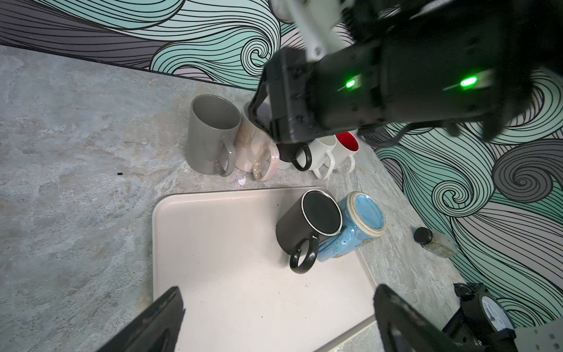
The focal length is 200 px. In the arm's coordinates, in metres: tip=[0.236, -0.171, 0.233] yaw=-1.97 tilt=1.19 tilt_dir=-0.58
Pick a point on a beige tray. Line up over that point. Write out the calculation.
Beige tray: at (255, 307)
Spot straight below the gripper: (206, 330)
Gap right in the picture ~ 0.064 m
Gap up in the picture ~ 0.028 m
Picture right, in the arm's axes = (cos(yaw), sin(yaw)) = (cos(-1.97), sin(-1.97)) = (-0.389, -0.921)
Picture up, in the arm's axes = (-sin(yaw), cos(yaw)) = (0.921, -0.389)
Move = gap right * picture right + gap up * picture up = 0.064 * (-0.389, -0.921) + 0.028 * (0.921, -0.389) = (0.001, -0.070) m
Target = tip + move = (0.236, -0.171) + (0.001, -0.070) = (0.237, -0.241) m
Distance to move = sqrt(0.001**2 + (-0.070)**2) = 0.070 m
Lined up before moving (within 0.02 m)? 0.070 >= 0.02, so no
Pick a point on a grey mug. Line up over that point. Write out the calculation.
Grey mug: at (204, 131)
Spot straight below the gripper: (206, 330)
Gap right in the picture ~ -0.070 m
Gap up in the picture ~ 0.232 m
Picture right, in the arm's axes = (cos(yaw), sin(yaw)) = (cos(-1.97), sin(-1.97)) = (-0.389, -0.921)
Picture up, in the arm's axes = (-sin(yaw), cos(yaw)) = (0.921, -0.389)
Move = gap right * picture right + gap up * picture up = -0.070 * (-0.389, -0.921) + 0.232 * (0.921, -0.389) = (0.241, -0.026) m
Target = tip + move = (0.236, -0.171) + (0.241, -0.026) = (0.477, -0.197) m
Distance to move = sqrt(0.241**2 + (-0.026)**2) = 0.242 m
Lined up before moving (within 0.02 m)? 0.242 >= 0.02, so no
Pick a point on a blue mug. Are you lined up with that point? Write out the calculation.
Blue mug: at (362, 214)
Spot straight below the gripper: (206, 330)
Gap right in the picture ~ 0.208 m
Gap up in the picture ~ 0.148 m
Picture right, in the arm's axes = (cos(yaw), sin(yaw)) = (cos(-1.97), sin(-1.97)) = (-0.389, -0.921)
Picture up, in the arm's axes = (-sin(yaw), cos(yaw)) = (0.921, -0.389)
Move = gap right * picture right + gap up * picture up = 0.208 * (-0.389, -0.921) + 0.148 * (0.921, -0.389) = (0.055, -0.249) m
Target = tip + move = (0.236, -0.171) + (0.055, -0.249) = (0.291, -0.420) m
Distance to move = sqrt(0.055**2 + (-0.249)**2) = 0.255 m
Lined up (within 0.02 m)? 0.255 >= 0.02, so no
